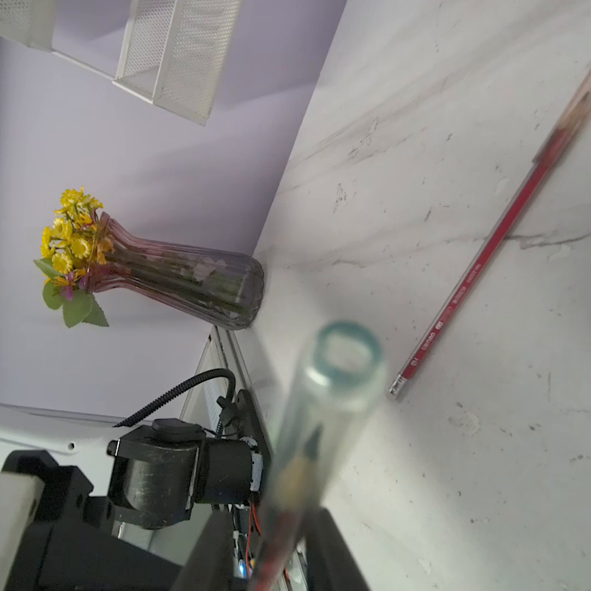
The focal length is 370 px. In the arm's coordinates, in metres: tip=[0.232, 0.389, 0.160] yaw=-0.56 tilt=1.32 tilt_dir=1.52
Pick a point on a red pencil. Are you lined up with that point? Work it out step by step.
Red pencil: pixel (589, 94)
Spot straight below the gripper: (267, 529)
Gap right in the image ~ 0.080 m
Gap up in the image ~ 0.178 m
Image right, in the arm's axes = (cos(yaw), sin(yaw)) = (cos(-0.56), sin(-0.56)) = (0.847, -0.531)
Image up, in the arm's axes = (-sin(yaw), cos(yaw)) = (0.531, 0.847)
Move = gap right * image right + gap up * image up = 0.080 * (0.847, -0.531) + 0.178 * (0.531, 0.847) = (0.162, 0.108) m
Goal = tip + move = (0.232, 0.389) + (0.162, 0.108) = (0.394, 0.497) m
Distance to move = sqrt(0.162**2 + 0.108**2) = 0.195 m
Lined up (within 0.02 m)? 0.195 >= 0.02, so no
